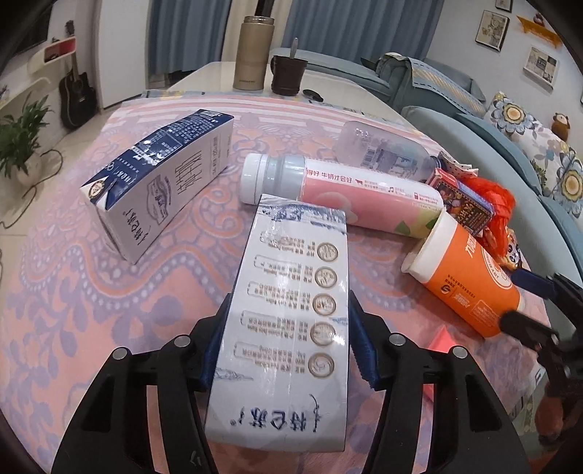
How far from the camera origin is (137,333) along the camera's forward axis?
0.10 meters

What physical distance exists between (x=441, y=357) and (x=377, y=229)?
0.408ft

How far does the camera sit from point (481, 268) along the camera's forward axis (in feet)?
0.41

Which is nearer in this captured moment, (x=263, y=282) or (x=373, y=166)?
(x=263, y=282)

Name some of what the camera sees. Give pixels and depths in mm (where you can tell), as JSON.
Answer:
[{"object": "clear bottle", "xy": [382, 150]}, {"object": "pink bottle", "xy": [338, 197], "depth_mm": 154}, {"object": "dark mug", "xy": [288, 75], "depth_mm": 398}, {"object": "gold thermos", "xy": [253, 54], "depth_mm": 339}, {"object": "pink patterned tablecloth", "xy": [109, 291], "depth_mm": 108}, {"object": "blue-grey sofa", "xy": [492, 146]}]

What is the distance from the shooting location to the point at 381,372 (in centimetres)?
6.3

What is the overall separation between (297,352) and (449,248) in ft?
0.41

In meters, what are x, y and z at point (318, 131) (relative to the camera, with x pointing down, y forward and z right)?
(-0.162, 0.304, 0.039)

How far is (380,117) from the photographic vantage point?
469mm

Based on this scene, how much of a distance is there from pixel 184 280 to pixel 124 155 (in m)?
0.09

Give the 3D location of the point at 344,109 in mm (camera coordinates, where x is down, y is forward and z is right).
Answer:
(-294, 430, 118)

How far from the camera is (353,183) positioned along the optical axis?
0.501ft

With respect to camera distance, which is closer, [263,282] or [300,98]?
[263,282]

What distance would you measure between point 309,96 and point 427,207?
436 mm

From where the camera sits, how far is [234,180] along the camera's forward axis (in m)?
0.20

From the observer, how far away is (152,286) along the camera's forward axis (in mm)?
119

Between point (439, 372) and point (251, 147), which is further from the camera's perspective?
point (251, 147)

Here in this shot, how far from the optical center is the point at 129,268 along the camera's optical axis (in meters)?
0.12
